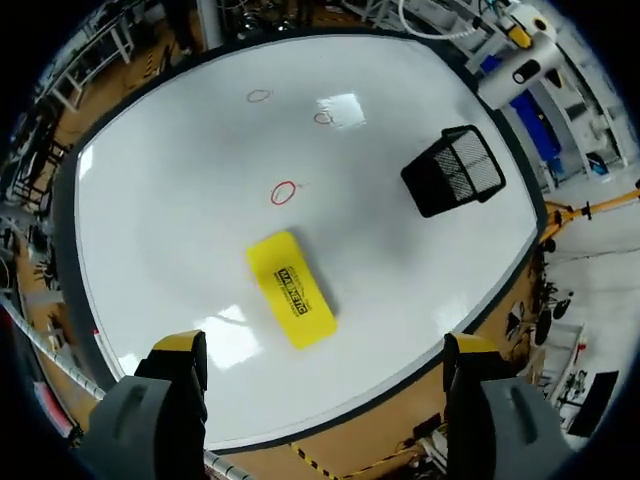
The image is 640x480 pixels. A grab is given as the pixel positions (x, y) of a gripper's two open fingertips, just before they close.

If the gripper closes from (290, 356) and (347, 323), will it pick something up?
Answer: No

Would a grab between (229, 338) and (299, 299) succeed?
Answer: No

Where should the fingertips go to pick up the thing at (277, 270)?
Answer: [[260, 305], [322, 274]]

